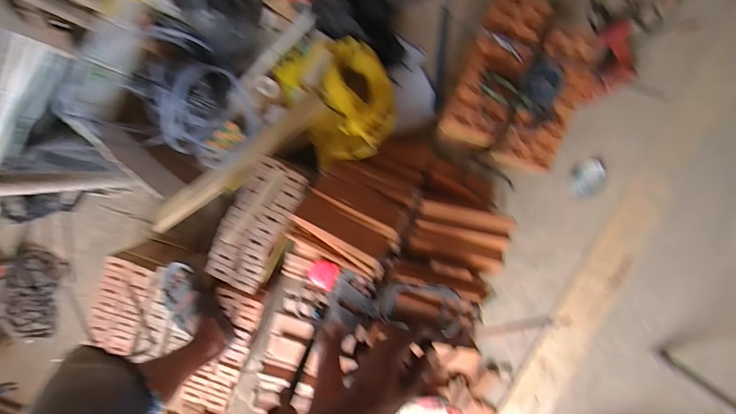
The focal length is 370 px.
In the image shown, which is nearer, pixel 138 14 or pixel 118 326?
pixel 138 14

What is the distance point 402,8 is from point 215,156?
27.04 inches

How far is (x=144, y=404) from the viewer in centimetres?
59.5

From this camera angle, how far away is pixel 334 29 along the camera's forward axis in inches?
42.79

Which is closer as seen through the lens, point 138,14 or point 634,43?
point 138,14

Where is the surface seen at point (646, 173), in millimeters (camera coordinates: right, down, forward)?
(819, -97, 1092)

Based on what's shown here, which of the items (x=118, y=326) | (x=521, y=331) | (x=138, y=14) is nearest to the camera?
(x=138, y=14)

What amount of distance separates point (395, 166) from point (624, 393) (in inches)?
42.94

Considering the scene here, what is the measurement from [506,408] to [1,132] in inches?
70.72

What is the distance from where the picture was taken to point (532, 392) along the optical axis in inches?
48.26

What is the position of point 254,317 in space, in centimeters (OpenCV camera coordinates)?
(-30.1, 29.4, 98.5)

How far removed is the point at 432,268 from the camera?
0.854 meters

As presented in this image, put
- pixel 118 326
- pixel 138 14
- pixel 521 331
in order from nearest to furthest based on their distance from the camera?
1. pixel 138 14
2. pixel 118 326
3. pixel 521 331

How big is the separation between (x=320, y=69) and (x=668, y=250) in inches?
47.08

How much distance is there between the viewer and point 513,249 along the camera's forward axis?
1182 mm

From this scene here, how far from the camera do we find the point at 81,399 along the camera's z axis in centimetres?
48.7

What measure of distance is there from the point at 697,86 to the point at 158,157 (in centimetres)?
144.4

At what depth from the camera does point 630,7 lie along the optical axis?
41.46 inches

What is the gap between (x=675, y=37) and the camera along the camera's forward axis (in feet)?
3.329

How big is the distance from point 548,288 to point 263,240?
88.3cm

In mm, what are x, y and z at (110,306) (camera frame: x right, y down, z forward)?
(-683, 263, 984)

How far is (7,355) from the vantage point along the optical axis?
126.0 cm

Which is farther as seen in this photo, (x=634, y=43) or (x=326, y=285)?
(x=634, y=43)
